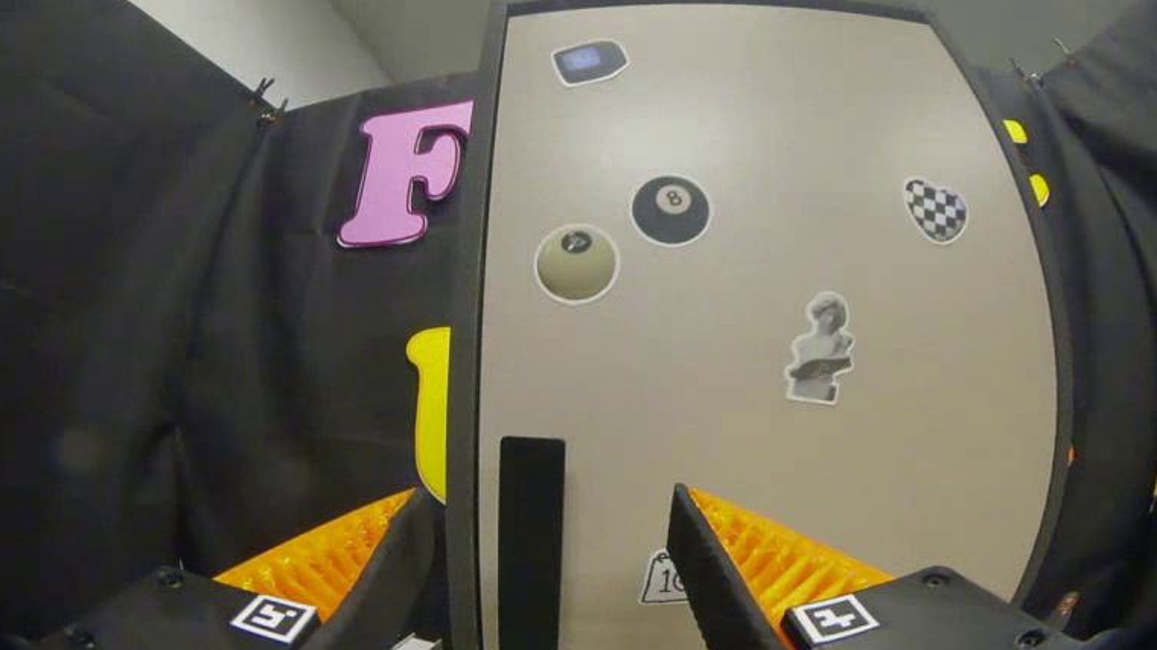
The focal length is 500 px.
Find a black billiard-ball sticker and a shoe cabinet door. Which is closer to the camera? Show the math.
Black billiard-ball sticker: pixel (670, 212), depth ~ 23.3 cm
Shoe cabinet door: pixel (764, 398), depth ~ 20.1 cm
Depths: 20.1 < 23.3
Answer: shoe cabinet door
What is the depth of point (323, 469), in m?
0.654
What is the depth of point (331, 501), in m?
0.636
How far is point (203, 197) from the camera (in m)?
0.802
